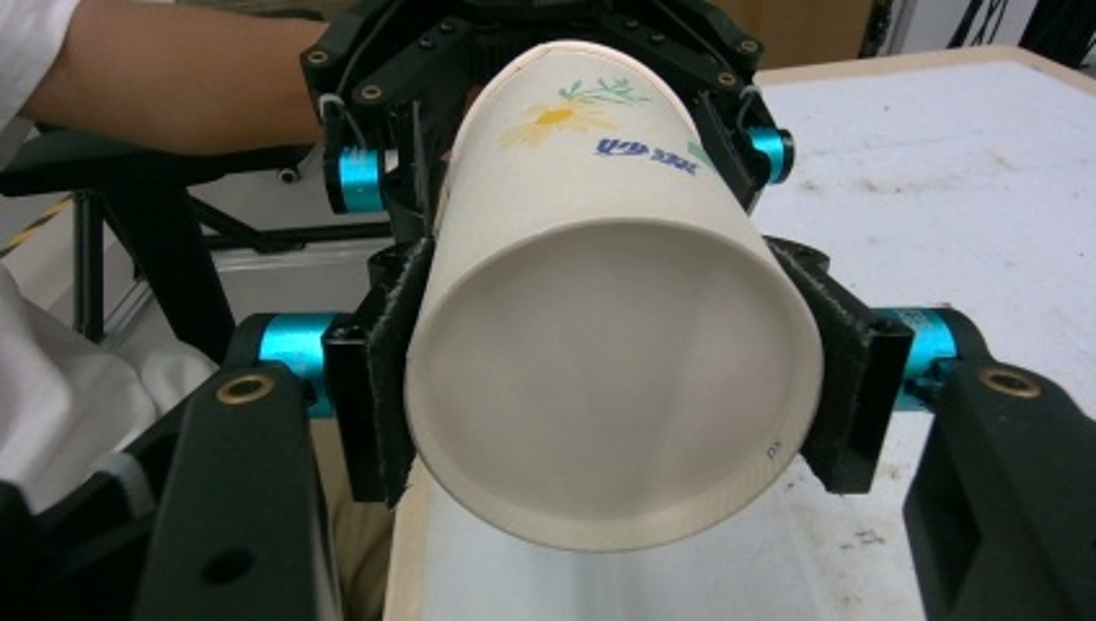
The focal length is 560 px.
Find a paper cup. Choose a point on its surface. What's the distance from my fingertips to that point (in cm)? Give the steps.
Where the fingertips would meet: at (591, 342), depth ≈ 11.2 cm
Paper cup: at (613, 355), depth ≈ 7.6 cm
Ahead = object depth - fingertip depth = 7.6 - 11.2 = -3.6 cm
Right of the fingertips ≈ 0.0 cm
Down from the fingertips ≈ 0.0 cm
Straight-line distance = sqrt(ahead^2 + right^2 + down^2) = sqrt((-3.6)^2 + 0.0^2 + 0.0^2) = 3.6 cm
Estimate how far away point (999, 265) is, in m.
0.304
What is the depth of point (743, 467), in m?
0.085
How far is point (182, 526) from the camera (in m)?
0.050
